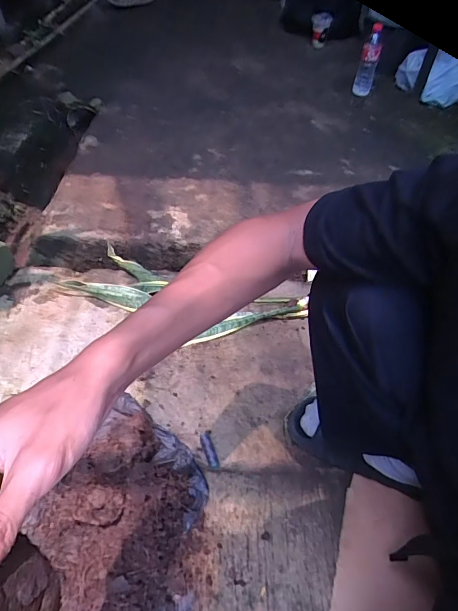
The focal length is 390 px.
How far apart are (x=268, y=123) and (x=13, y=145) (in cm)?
93.1

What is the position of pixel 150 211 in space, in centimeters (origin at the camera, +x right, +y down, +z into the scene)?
(-21.9, -26.3, 109.7)

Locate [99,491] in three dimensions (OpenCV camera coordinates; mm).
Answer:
(-196, 282, 595)

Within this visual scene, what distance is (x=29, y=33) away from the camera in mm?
2161

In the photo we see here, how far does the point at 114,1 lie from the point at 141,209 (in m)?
1.849

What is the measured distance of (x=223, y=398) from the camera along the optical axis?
74.4 cm

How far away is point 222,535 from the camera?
607 millimetres

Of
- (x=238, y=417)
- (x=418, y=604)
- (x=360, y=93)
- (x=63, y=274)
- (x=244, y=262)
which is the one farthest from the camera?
(x=360, y=93)

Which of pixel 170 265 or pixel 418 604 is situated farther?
pixel 170 265

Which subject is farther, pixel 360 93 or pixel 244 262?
pixel 360 93

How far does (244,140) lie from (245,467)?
0.970 m

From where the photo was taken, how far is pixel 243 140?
4.006ft

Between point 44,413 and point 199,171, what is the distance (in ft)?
3.732

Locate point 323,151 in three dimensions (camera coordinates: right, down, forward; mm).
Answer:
(312, -509, 1299)

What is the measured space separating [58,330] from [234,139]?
77.1 cm

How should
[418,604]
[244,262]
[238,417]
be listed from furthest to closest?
[238,417] > [418,604] > [244,262]

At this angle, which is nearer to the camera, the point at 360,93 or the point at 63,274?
the point at 63,274

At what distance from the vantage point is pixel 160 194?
1146 millimetres

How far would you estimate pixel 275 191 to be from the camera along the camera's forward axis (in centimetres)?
112.4

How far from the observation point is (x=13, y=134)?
1441 millimetres

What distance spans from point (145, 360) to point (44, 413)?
7.7cm

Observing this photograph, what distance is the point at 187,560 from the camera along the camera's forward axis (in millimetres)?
583

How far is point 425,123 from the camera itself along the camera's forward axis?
4.104 feet
